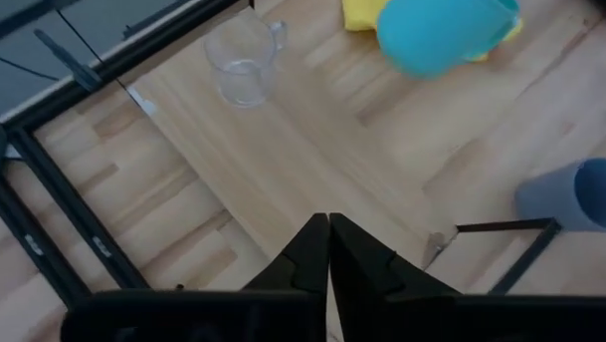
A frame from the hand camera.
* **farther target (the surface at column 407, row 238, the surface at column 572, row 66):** The surface at column 572, row 66.
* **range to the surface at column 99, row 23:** 45.8 cm.
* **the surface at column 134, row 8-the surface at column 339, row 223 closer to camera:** The surface at column 339, row 223.
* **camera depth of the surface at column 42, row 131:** 41.0 cm.
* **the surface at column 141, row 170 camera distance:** 41.3 cm.
